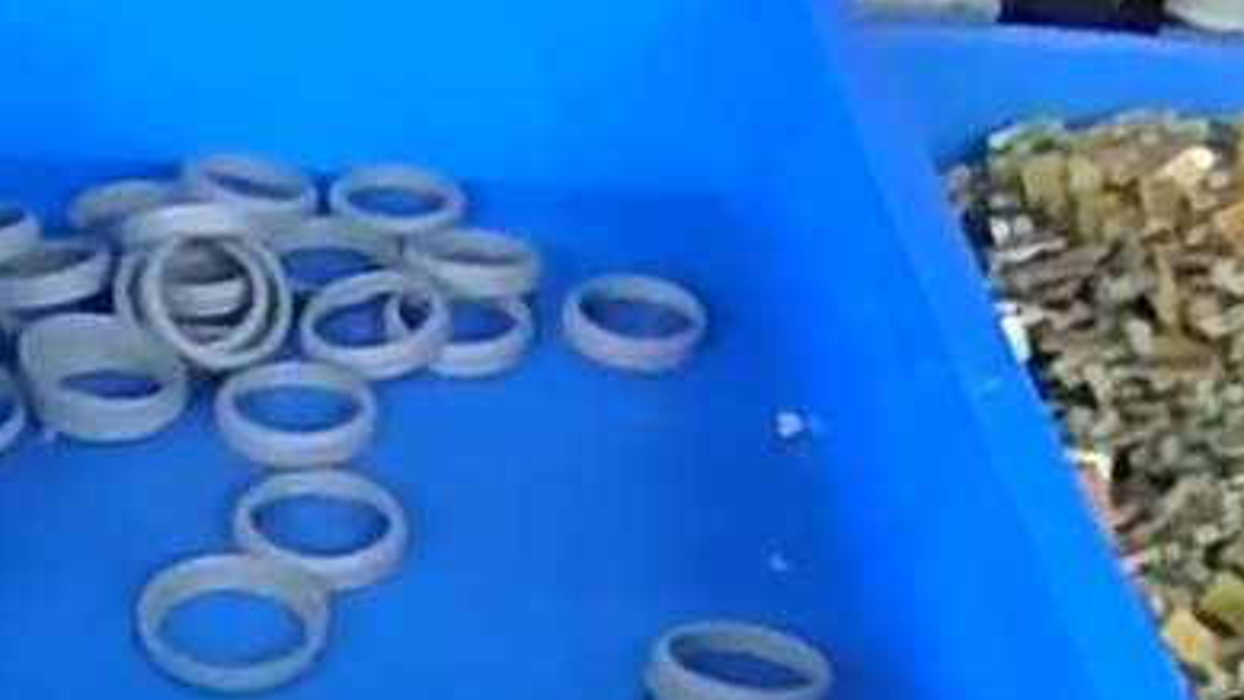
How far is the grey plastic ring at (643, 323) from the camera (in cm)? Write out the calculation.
Edges: (559, 323), (709, 323)
Real size ≈ 6.0 cm
Size in pixels = 709 - 559 = 150 px
Focal length ≈ 2290 px
Distance = focal length × real size / size in pixels = 2290 × 6.0 / 150 = 91.6 cm
